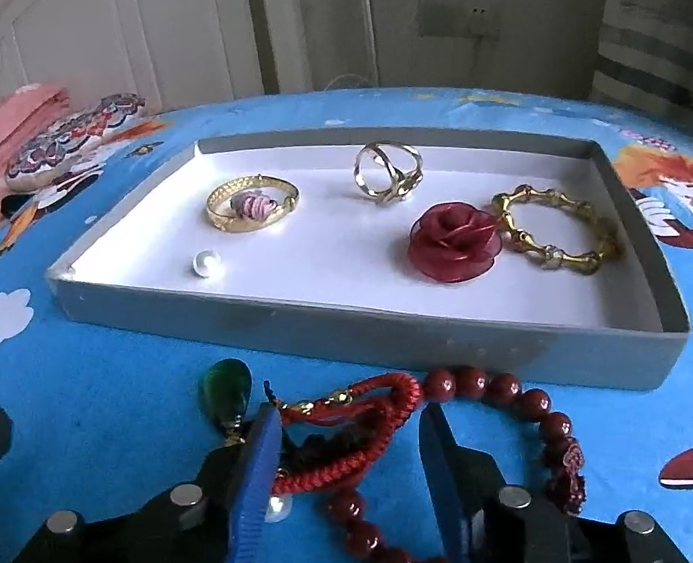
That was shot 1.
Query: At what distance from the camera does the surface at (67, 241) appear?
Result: approximately 0.290 metres
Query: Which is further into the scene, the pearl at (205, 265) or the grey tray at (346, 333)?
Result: the pearl
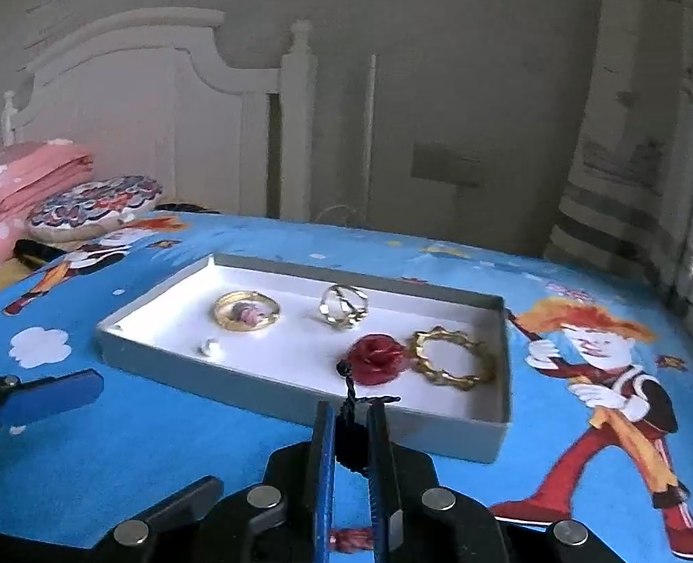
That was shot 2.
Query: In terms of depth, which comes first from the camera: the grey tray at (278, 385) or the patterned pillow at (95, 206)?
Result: the grey tray
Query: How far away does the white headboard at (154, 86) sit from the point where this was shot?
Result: approximately 1.126 metres
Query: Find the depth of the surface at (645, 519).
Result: approximately 0.171 metres
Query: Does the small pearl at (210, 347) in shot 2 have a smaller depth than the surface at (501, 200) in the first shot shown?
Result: nope
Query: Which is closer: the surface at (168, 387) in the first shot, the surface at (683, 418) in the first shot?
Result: the surface at (683, 418) in the first shot
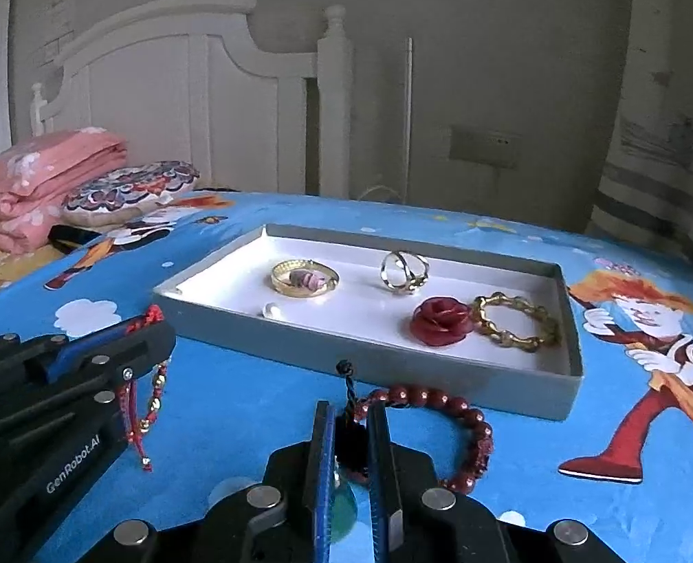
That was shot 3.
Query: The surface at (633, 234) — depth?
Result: approximately 0.623 metres
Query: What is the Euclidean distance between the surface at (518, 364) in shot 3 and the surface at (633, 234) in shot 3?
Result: approximately 0.550 metres
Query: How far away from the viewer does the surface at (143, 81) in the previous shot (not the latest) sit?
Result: approximately 1.129 metres
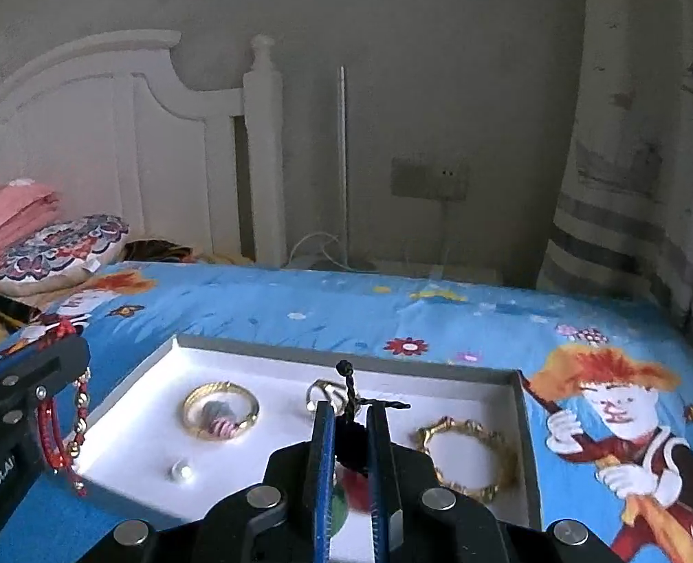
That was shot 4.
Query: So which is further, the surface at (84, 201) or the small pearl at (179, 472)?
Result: the surface at (84, 201)
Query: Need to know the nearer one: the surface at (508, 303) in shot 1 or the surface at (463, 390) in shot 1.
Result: the surface at (463, 390) in shot 1
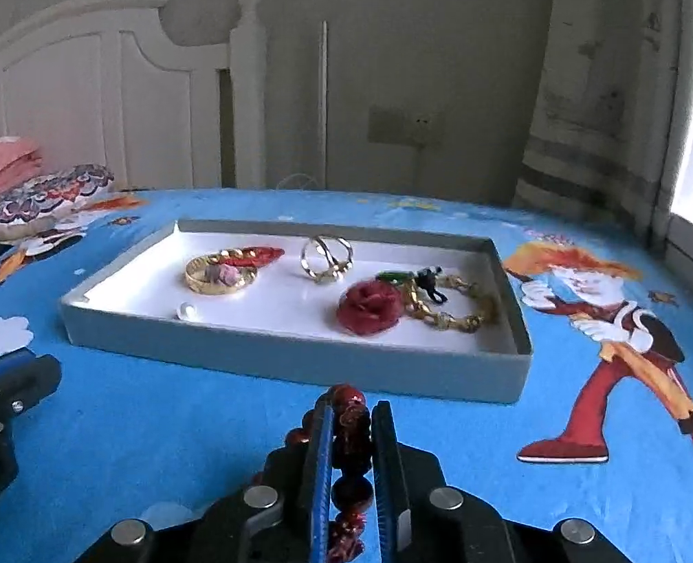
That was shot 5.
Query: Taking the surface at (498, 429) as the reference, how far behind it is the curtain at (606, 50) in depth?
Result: approximately 0.357 metres
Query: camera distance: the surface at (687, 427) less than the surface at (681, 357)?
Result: yep
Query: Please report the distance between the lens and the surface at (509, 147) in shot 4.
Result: approximately 0.887 metres
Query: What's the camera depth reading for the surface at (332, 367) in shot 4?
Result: approximately 0.331 metres
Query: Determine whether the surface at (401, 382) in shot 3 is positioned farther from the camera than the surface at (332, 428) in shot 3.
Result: yep
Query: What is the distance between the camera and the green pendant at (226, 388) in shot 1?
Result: approximately 0.154 metres
